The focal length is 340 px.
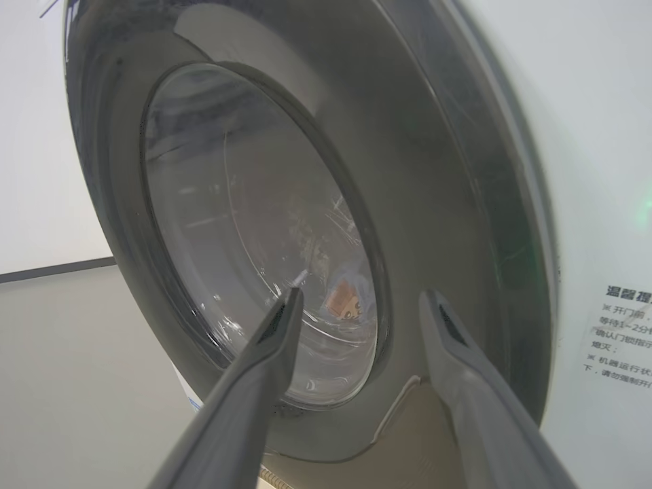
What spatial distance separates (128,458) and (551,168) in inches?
31.81

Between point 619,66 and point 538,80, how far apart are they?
2.5 cm

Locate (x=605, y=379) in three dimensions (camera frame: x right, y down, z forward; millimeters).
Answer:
(126, 62, 140)

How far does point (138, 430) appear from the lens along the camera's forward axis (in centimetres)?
69.8

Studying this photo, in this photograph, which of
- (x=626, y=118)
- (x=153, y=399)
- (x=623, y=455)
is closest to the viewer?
(x=626, y=118)

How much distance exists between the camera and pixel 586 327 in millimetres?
137

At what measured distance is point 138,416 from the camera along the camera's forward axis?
0.731m

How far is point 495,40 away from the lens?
0.122m

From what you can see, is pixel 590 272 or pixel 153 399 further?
pixel 153 399

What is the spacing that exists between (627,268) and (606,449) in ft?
0.323

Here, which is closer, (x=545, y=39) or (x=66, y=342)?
(x=545, y=39)

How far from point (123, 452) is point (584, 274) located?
2.653ft

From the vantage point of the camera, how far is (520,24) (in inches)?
4.54

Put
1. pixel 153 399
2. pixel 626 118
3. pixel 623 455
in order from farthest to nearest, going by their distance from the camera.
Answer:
pixel 153 399, pixel 623 455, pixel 626 118

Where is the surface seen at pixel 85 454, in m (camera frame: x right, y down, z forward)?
(-0.458, 0.401, 0.656)

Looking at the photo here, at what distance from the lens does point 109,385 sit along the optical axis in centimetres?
83.0

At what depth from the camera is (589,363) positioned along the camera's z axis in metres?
0.142

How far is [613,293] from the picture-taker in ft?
0.414

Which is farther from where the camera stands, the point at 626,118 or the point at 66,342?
the point at 66,342

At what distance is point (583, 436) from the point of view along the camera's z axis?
0.156m

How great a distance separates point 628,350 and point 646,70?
10.9 cm

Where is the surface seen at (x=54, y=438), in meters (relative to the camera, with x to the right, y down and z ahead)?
(-0.549, 0.393, 0.697)

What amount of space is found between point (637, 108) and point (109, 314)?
1.336 meters
